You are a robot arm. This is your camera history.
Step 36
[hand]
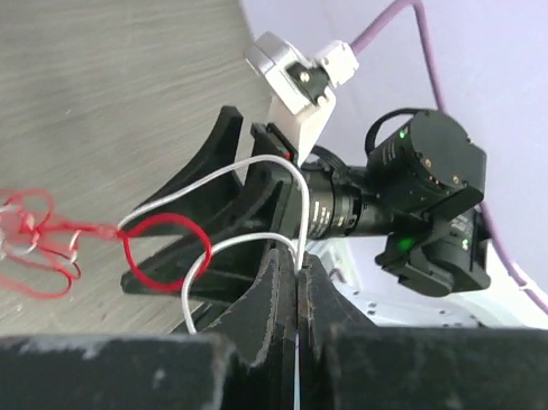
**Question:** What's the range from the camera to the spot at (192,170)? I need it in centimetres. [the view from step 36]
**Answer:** about 32cm

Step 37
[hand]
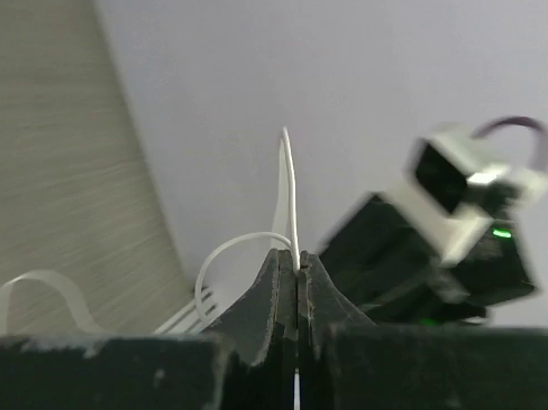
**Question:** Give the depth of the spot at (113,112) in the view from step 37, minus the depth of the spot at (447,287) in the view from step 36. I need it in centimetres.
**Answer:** 47cm

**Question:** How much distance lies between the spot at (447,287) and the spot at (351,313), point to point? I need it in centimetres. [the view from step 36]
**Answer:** about 28cm

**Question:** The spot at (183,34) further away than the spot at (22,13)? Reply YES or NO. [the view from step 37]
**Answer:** YES

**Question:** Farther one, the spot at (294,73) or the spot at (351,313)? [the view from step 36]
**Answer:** the spot at (294,73)

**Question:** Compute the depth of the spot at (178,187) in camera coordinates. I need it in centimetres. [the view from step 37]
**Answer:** about 91cm

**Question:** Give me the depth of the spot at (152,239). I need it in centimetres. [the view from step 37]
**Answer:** about 83cm

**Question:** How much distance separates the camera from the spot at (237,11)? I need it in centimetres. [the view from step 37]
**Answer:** about 79cm

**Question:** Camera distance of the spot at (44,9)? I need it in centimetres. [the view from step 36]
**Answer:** about 49cm

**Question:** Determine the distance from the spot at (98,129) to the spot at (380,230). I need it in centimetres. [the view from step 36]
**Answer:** about 36cm

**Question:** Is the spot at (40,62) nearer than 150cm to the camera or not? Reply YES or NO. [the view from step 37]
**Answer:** YES

